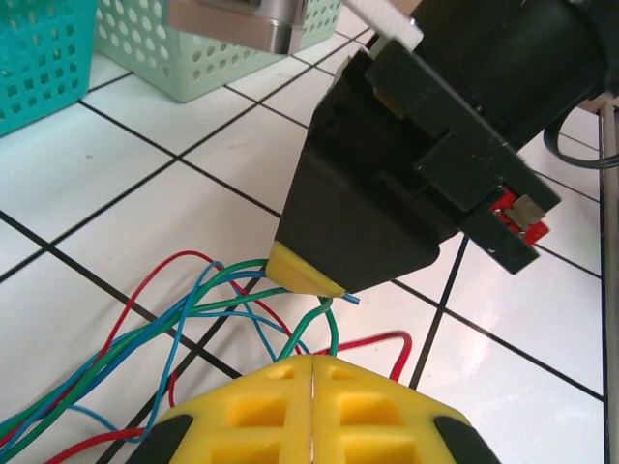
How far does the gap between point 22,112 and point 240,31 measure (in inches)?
8.29

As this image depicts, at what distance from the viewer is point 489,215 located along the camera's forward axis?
0.321 feet

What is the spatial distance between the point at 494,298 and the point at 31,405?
0.819ft

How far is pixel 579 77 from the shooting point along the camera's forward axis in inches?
3.99

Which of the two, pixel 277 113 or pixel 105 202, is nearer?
pixel 105 202

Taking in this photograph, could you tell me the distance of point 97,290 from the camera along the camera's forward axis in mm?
193

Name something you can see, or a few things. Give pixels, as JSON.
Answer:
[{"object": "green cable", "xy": [334, 333]}]

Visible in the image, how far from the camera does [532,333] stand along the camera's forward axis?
230 mm

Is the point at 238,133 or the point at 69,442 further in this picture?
the point at 238,133

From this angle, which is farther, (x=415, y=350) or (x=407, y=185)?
(x=415, y=350)

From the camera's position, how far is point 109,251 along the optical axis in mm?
208

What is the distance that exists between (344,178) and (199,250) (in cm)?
12.8

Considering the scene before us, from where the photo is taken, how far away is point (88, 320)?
0.182m

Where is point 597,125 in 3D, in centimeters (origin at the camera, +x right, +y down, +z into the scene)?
(33.8, -12.7, 44.2)

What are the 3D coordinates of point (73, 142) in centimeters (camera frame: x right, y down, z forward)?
(-15.7, -6.2, 25.5)

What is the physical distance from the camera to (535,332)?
0.231 m

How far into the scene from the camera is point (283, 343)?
0.195m

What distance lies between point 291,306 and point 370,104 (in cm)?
12.8
